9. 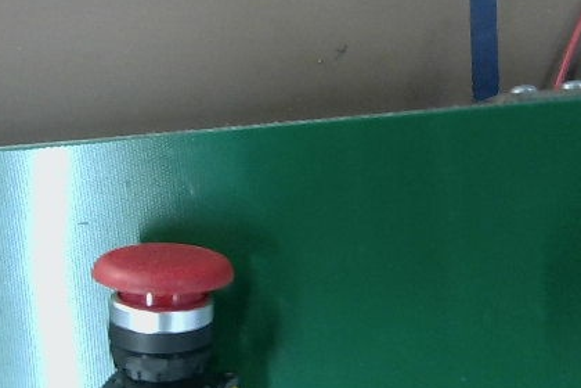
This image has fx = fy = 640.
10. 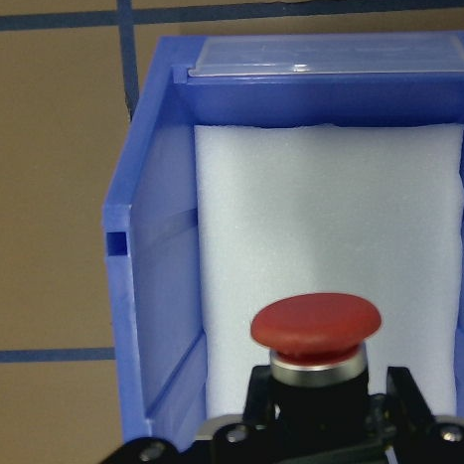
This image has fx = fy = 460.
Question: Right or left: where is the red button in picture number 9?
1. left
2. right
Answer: 1. left

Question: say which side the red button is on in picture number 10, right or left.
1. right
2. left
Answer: 1. right

